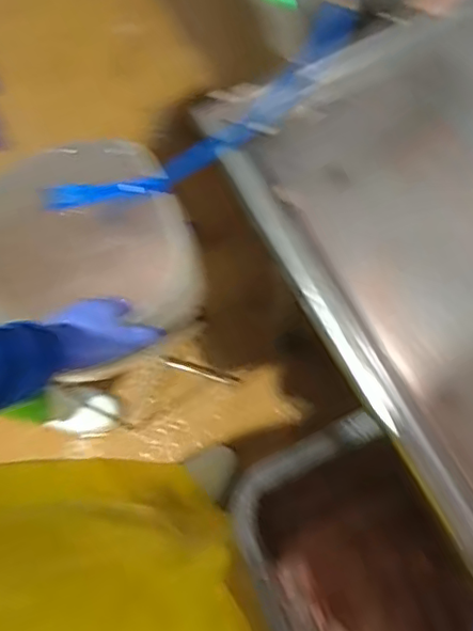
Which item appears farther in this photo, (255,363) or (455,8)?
(255,363)

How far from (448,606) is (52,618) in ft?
2.048

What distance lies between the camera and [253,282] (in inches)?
57.15

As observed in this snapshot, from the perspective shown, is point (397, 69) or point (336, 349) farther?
point (397, 69)

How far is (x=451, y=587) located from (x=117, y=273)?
0.597 metres

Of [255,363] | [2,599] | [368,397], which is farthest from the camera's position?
[255,363]

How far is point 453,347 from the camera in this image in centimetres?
71.8

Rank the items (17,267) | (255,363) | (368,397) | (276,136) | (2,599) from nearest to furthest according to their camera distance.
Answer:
(2,599) → (368,397) → (276,136) → (17,267) → (255,363)

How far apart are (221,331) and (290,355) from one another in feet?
0.583

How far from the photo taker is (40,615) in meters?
0.335

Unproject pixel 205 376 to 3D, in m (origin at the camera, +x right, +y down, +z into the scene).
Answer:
(-0.073, 0.142, 1.514)

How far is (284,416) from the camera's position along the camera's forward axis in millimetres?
1488

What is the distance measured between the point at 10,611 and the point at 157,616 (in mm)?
138

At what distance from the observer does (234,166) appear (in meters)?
0.743

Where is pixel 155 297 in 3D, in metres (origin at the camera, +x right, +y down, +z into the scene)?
(-0.109, -0.027, 0.842)

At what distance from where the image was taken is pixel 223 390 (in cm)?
151.7

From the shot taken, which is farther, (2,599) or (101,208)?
(101,208)

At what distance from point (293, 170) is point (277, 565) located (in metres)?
0.494

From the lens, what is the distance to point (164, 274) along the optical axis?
2.760 feet

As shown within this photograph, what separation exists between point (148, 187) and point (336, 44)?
31.7cm

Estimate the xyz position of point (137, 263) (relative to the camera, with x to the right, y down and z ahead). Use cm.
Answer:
(-13.5, -7.4, 84.6)

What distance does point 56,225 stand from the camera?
857 millimetres

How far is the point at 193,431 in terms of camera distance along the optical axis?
1.500m
